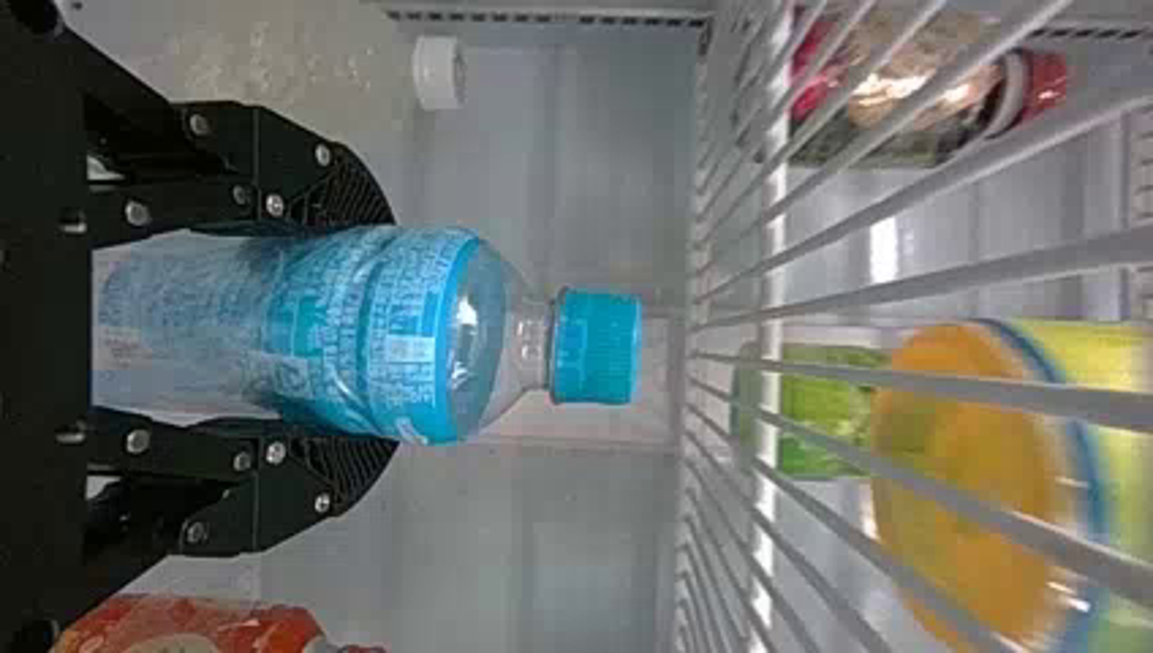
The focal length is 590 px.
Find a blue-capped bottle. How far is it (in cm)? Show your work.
Pixel: (371, 330)
Edges: (363, 434), (371, 227)
Size in the image = sqrt((371 - 363)^2 + (434 - 227)^2) = 207 px
Real size ≈ 5.3 cm
Distance from the camera = focal length * real size / size in the image = 590 * 5.3 / 207 = 15.1 cm
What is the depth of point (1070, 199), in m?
0.400
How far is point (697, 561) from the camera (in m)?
0.331
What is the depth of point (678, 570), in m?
0.367
